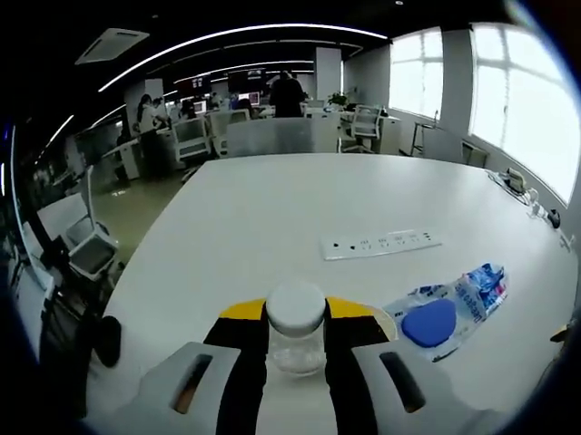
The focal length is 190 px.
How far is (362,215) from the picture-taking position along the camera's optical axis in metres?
0.444

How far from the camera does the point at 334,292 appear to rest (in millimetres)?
282

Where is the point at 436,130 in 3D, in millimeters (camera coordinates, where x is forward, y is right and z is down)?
(1000, 996, -607)

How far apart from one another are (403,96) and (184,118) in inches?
154.82

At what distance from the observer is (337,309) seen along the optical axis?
0.088m

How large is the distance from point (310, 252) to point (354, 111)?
298.8cm

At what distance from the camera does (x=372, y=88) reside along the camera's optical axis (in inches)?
153.85

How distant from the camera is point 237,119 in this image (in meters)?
2.020

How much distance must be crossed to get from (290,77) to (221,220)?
2.414 m

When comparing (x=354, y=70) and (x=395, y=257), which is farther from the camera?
(x=354, y=70)

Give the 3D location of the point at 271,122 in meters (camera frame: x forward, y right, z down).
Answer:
(0.849, -0.120, -0.452)

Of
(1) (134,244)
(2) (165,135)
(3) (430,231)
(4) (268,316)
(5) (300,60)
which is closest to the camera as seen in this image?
(4) (268,316)

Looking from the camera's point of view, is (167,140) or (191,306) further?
(167,140)

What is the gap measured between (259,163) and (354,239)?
0.520 metres

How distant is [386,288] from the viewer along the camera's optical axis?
27.8 centimetres

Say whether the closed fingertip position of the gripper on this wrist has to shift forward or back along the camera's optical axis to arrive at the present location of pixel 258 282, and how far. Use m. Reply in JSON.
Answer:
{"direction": "forward", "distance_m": 0.175}

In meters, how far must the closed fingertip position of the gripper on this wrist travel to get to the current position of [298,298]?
0.033

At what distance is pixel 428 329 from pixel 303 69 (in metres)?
6.244

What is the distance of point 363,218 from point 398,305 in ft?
0.771

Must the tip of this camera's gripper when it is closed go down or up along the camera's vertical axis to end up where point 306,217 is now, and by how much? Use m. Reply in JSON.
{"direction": "up", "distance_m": 0.046}

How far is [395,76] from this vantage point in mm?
2887

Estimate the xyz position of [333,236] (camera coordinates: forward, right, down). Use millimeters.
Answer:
(386, 76, 43)

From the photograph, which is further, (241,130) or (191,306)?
(241,130)

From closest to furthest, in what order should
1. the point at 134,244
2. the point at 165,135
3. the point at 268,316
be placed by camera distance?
the point at 268,316, the point at 134,244, the point at 165,135

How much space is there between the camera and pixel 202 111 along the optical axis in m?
2.630

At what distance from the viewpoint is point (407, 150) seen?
309.2 centimetres

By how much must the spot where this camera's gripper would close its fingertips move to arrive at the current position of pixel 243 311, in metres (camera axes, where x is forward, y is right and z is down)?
(-0.038, -0.024, -0.002)
